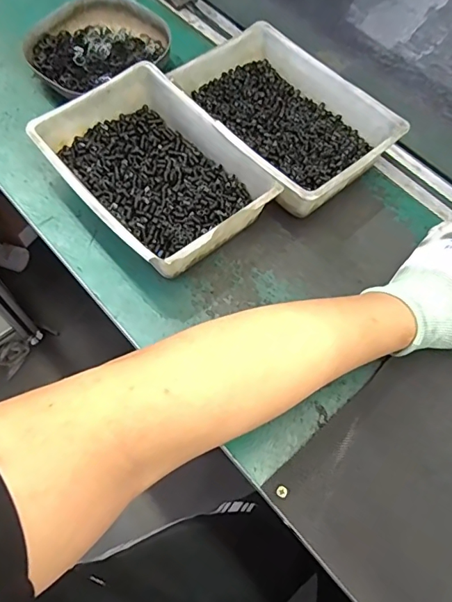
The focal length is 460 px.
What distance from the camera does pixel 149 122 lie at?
0.478m

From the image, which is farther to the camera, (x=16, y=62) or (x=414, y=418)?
(x=16, y=62)

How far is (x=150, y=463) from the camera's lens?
0.782ft

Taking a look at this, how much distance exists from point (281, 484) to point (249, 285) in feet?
0.552

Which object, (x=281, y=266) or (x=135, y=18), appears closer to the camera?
(x=281, y=266)

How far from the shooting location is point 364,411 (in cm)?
36.7

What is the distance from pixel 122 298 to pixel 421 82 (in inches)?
16.62

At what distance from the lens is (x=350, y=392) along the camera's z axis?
14.77 inches

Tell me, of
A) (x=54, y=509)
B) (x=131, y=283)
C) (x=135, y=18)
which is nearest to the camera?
(x=54, y=509)

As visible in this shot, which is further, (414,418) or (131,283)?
(131,283)

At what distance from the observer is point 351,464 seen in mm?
348

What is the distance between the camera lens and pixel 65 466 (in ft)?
0.677

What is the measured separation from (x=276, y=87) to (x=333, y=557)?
444 millimetres

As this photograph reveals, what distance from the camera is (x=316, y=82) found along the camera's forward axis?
47.9cm

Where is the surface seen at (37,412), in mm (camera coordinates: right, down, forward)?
(-88, 52, 215)

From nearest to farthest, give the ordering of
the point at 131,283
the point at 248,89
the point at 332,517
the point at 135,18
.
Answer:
1. the point at 332,517
2. the point at 131,283
3. the point at 248,89
4. the point at 135,18

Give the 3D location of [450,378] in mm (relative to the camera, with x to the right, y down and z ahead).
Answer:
(182, 63, 375)

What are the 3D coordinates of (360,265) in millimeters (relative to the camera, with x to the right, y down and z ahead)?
(125, -33, 428)

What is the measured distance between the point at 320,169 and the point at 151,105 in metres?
0.190

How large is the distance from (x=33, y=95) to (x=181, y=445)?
445mm

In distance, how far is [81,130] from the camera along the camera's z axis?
45.4 centimetres

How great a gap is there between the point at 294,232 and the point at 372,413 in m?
0.178

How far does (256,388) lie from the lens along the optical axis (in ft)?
0.860
